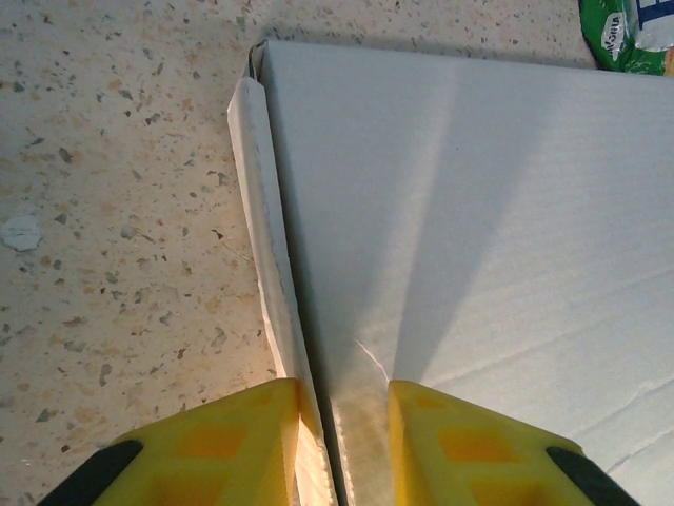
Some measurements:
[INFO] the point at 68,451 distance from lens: 9.1 cm
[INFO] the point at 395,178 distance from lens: 10.6 cm
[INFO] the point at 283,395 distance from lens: 8.0 cm
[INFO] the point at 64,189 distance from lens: 9.4 cm
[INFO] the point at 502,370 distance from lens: 11.5 cm
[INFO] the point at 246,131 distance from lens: 9.7 cm
